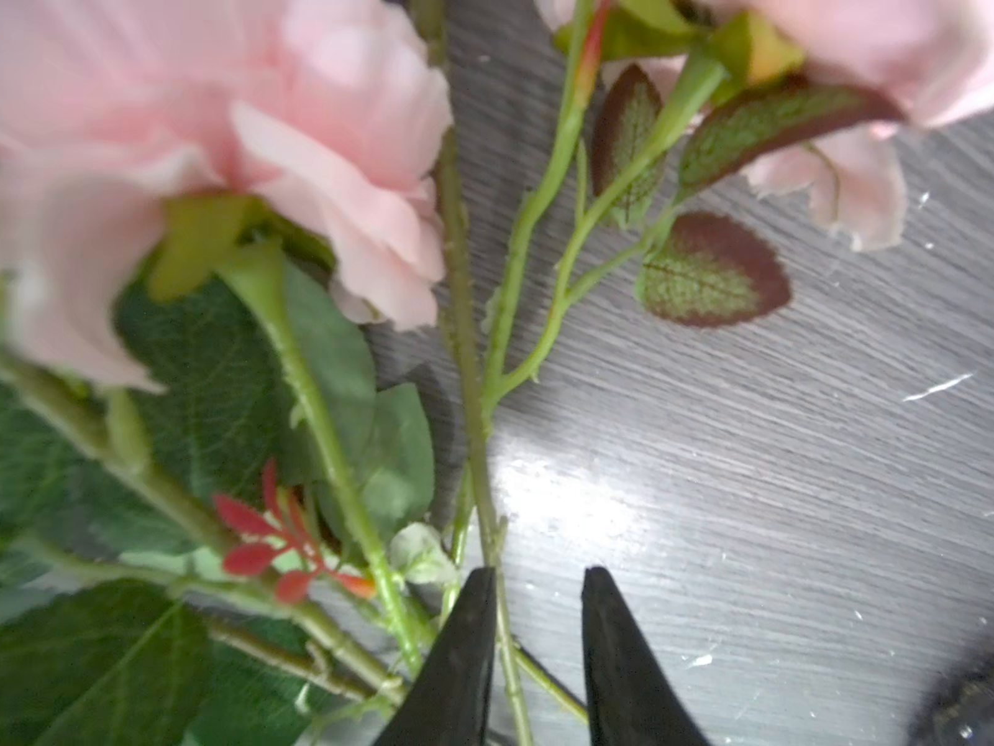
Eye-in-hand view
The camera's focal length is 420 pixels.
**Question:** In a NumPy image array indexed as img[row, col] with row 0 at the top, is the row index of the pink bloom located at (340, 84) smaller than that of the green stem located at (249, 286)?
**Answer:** yes

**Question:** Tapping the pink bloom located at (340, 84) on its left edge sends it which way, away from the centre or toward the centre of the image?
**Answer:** toward the centre

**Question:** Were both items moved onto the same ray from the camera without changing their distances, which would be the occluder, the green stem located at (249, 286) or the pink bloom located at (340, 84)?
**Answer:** the pink bloom

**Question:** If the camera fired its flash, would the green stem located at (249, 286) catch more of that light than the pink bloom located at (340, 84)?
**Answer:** no

